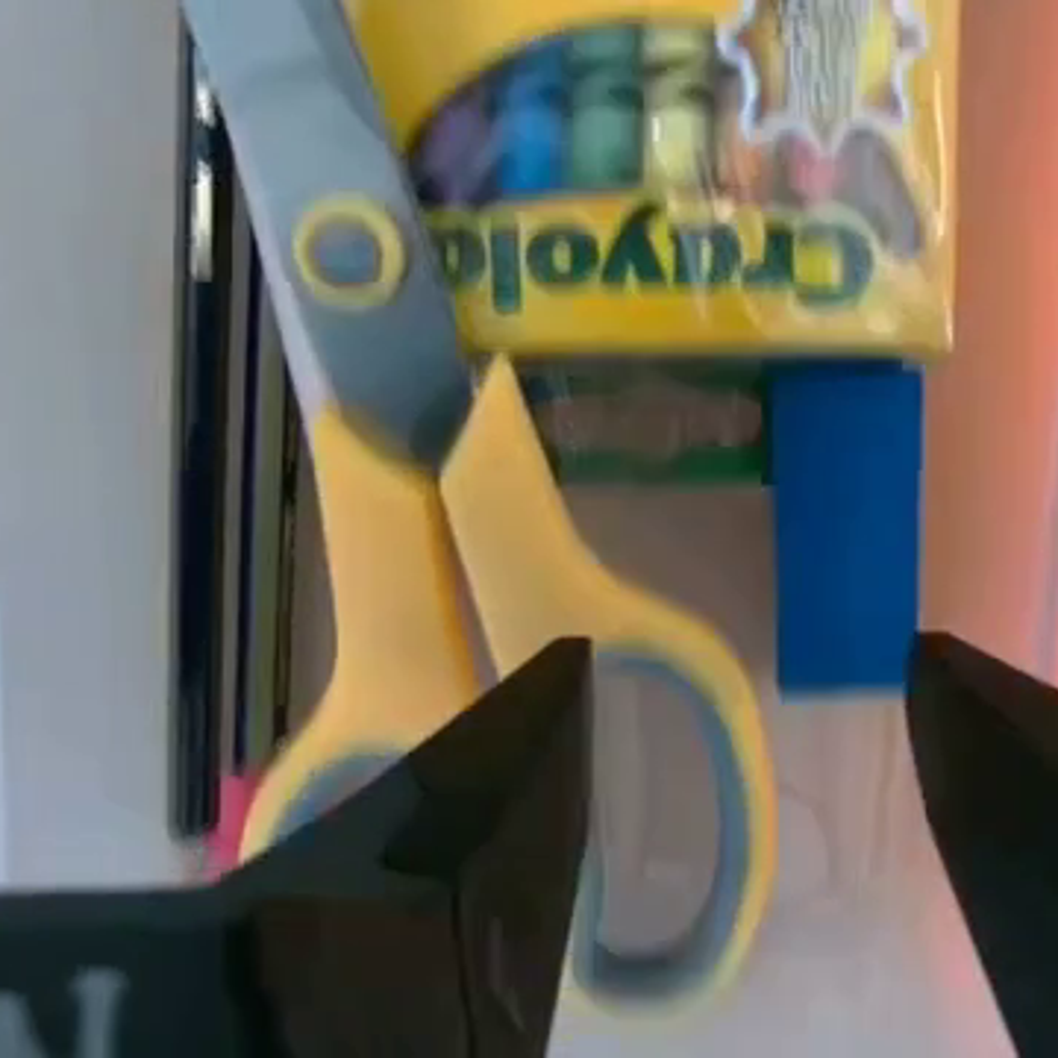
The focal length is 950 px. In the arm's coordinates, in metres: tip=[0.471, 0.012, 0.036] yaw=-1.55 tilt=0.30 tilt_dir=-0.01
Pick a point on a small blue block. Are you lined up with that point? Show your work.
Small blue block: at (847, 407)
Spot straight below the gripper: (745, 679)
Gap right in the picture ≈ 0.012 m
Gap up in the picture ≈ 0.033 m
Picture right, in the arm's axes = (cos(yaw), sin(yaw)) = (cos(-1.55), sin(-1.55)) = (0.021, -1.000)
Picture up, in the arm's axes = (-sin(yaw), cos(yaw)) = (1.000, 0.021)
Move = gap right × picture right + gap up × picture up = 0.012 × (0.021, -1.000) + 0.033 × (1.000, 0.021) = (0.033, -0.011) m
Target = tip + move = (0.471, 0.012) + (0.033, -0.011) = (0.504, 0.001) m
Length of the move = √(0.033² + (-0.011)²) = 0.035 m
Lined up (within 0.02 m)? 0.035 ≥ 0.02, so no
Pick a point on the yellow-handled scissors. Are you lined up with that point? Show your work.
Yellow-handled scissors: at (421, 430)
Spot straight below the gripper: (745, 679)
Gap right in the picture ≈ -0.037 m
Gap up in the picture ≈ 0.029 m
Picture right, in the arm's axes = (cos(yaw), sin(yaw)) = (cos(-1.55), sin(-1.55)) = (0.021, -1.000)
Picture up, in the arm's axes = (-sin(yaw), cos(yaw)) = (1.000, 0.021)
Move = gap right × picture right + gap up × picture up = -0.037 × (0.021, -1.000) + 0.029 × (1.000, 0.021) = (0.028, 0.038) m
Target = tip + move = (0.471, 0.012) + (0.028, 0.038) = (0.499, 0.050) m
Length of the move = √(0.028² + 0.038²) = 0.047 m
Lined up (within 0.02 m)? 0.047 ≥ 0.02, so no
